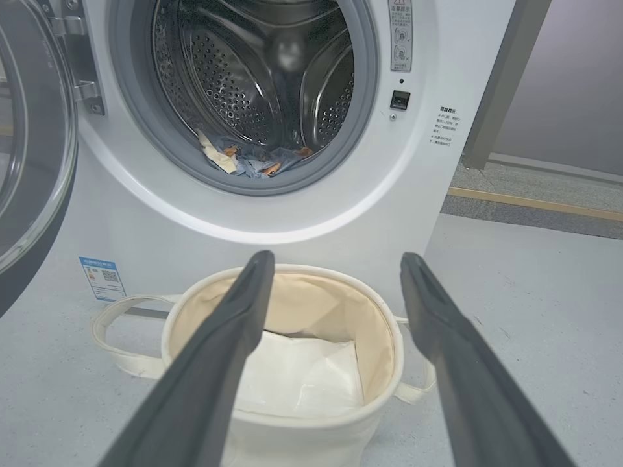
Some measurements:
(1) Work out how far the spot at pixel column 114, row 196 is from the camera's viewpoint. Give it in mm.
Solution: 507
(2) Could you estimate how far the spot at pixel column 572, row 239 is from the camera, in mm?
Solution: 1116
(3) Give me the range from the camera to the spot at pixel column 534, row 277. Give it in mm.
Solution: 904
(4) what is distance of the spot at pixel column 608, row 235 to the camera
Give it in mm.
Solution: 1143
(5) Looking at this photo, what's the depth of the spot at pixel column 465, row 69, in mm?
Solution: 351
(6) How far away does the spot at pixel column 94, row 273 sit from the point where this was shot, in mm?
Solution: 609
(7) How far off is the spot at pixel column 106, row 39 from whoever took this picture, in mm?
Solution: 399
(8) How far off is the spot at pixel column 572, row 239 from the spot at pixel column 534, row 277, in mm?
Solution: 410
